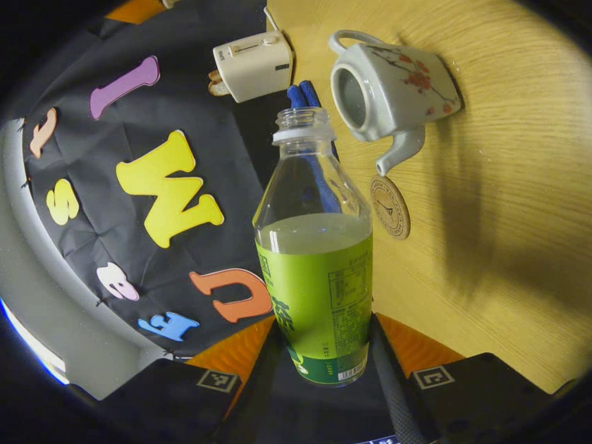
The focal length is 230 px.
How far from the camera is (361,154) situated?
0.32 m

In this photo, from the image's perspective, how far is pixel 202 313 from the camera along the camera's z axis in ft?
2.68

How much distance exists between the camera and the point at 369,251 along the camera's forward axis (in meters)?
0.10

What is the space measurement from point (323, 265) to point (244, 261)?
67.9 cm

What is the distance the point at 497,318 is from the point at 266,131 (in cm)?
67.6

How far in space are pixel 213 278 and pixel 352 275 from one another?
77.1 cm

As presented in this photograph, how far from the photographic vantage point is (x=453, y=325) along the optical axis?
209mm

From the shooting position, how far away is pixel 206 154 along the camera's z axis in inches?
24.08

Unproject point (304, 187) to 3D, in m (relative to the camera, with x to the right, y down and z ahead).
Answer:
(0.003, -0.017, 0.098)

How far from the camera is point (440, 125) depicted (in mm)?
135

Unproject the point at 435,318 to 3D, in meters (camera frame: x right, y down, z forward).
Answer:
(0.202, 0.164, 0.259)

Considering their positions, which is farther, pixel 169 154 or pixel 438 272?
pixel 169 154

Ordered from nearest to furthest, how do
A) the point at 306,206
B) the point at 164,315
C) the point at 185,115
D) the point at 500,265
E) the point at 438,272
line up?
the point at 306,206 < the point at 500,265 < the point at 438,272 < the point at 185,115 < the point at 164,315

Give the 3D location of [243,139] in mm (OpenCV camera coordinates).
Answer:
(-157, -268, 602)

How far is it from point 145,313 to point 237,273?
0.61 meters

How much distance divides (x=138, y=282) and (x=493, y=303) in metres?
1.07

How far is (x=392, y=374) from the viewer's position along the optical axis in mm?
72

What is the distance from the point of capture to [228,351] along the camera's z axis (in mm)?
96

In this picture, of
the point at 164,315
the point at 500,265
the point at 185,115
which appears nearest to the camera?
the point at 500,265

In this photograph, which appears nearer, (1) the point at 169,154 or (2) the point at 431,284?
(2) the point at 431,284

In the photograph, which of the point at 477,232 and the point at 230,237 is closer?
the point at 477,232

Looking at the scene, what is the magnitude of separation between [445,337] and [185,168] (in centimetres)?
77.2

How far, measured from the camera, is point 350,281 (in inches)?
3.84
